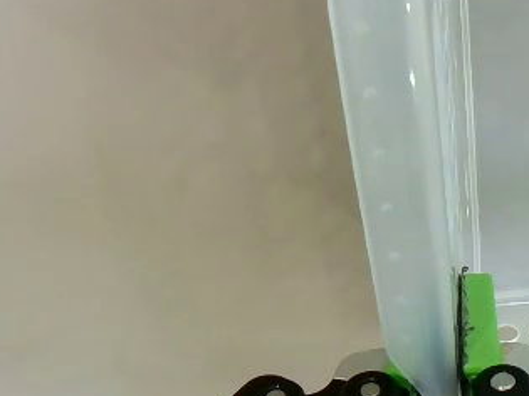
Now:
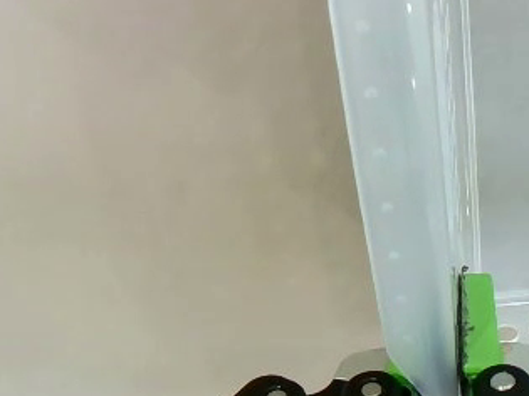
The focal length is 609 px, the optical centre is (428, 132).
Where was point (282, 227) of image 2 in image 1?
[281, 225]
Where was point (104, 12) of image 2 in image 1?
[104, 12]
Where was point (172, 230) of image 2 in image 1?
[171, 229]
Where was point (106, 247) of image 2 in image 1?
[106, 246]
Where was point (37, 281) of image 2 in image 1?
[37, 280]
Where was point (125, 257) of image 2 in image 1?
[124, 256]
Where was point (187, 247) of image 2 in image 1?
[186, 246]
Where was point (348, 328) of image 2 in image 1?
[347, 326]
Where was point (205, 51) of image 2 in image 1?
[205, 50]
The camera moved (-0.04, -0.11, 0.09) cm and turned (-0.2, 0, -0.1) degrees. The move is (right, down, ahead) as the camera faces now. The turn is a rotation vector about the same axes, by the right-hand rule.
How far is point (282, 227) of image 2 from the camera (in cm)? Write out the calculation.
Same point in image 1: (281, 225)
Lens distortion: small
Without the rotation = (281, 225) rotated by (0.2, 0, 0.1) degrees = (281, 223)
Shift in y = 223 − 227 = -4 px, too small to triangulate
Estimated depth ≈ 19.5 cm
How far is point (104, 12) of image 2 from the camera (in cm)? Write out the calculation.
Same point in image 1: (104, 12)
Lens distortion: too large to triangulate
Estimated depth ≈ 16.0 cm
